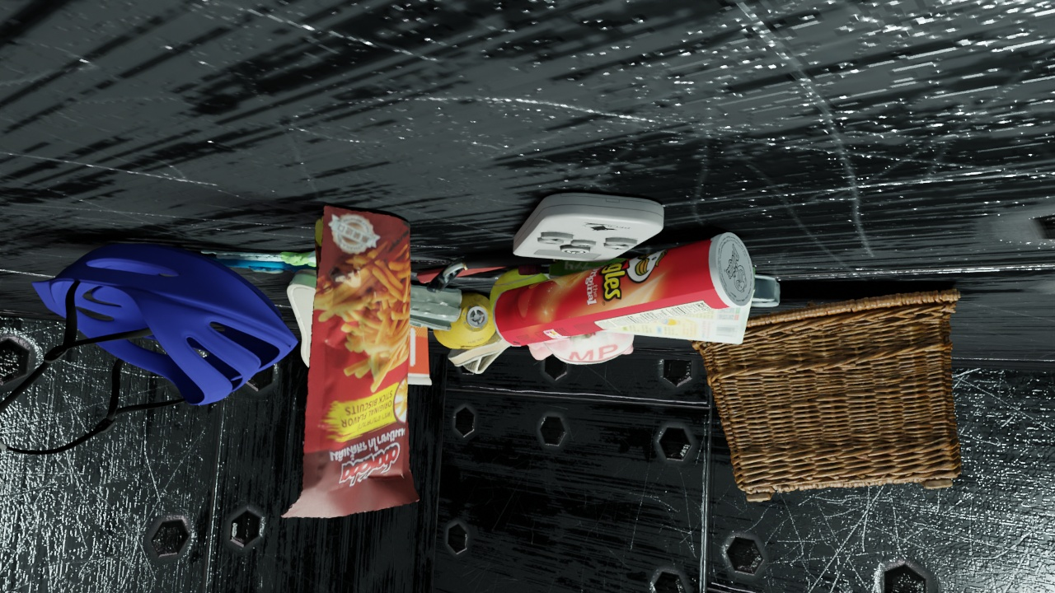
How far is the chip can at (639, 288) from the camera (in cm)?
58.6
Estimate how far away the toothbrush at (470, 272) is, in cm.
72.3
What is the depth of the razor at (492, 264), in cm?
65.9
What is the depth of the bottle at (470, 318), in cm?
100.3
